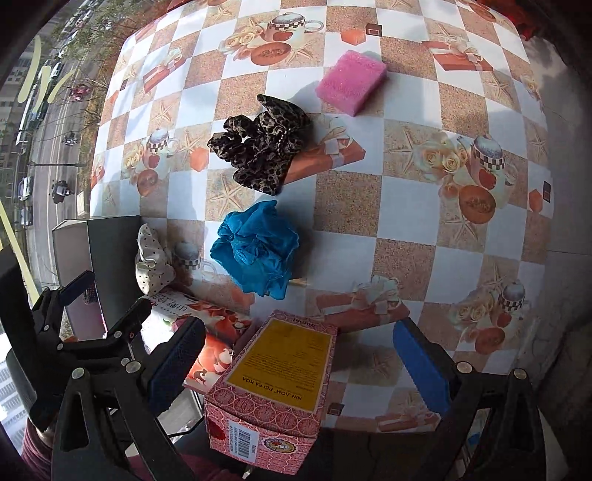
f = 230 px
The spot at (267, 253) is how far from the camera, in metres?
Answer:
0.201
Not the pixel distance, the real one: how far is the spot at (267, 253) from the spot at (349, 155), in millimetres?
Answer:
123
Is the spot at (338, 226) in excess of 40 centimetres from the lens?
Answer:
no
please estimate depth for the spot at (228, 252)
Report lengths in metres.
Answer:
0.226
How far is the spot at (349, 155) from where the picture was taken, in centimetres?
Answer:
20.7
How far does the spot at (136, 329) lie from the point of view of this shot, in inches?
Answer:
5.4
